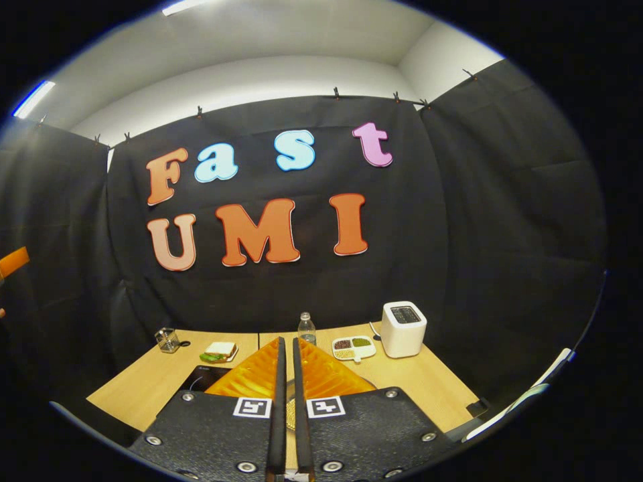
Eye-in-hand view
distance from camera to the spot at 418,364 - 20.8 in
sensor-to-spot at 305,217 distance - 37.4 in
farthest of the spot at 130,323 and the spot at 414,114 - the spot at 414,114
camera-nearest of the spot at 209,396 and the spot at 375,208 - the spot at 209,396
